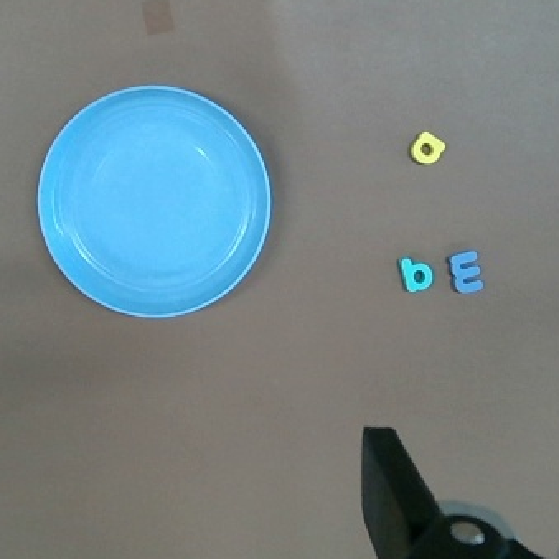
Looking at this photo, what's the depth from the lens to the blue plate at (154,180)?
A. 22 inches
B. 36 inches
A
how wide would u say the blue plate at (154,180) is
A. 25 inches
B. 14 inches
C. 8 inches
C
